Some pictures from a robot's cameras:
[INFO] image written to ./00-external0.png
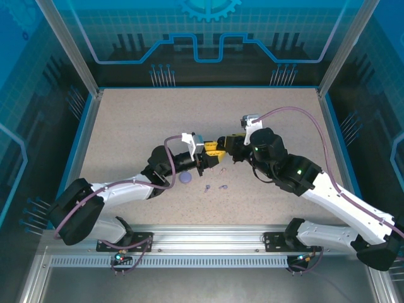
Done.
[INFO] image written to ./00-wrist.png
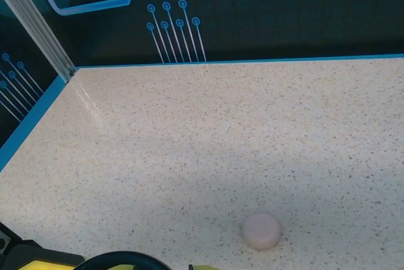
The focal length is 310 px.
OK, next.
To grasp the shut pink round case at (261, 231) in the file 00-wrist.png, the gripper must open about 4.9 centimetres.
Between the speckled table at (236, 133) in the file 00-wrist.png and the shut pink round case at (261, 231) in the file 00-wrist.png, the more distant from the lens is the speckled table.
